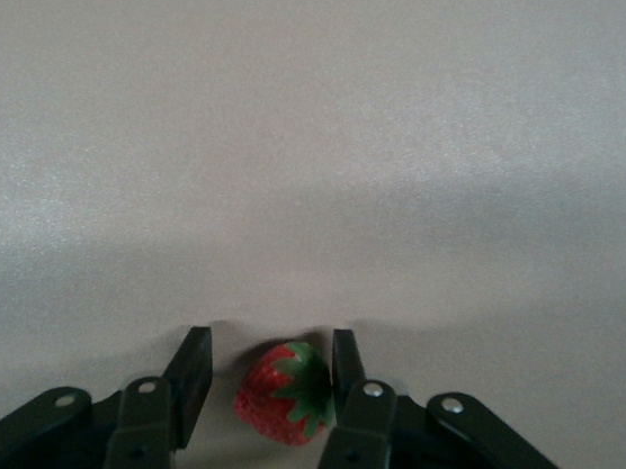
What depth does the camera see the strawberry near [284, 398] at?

5.6 inches

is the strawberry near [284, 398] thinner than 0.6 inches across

no

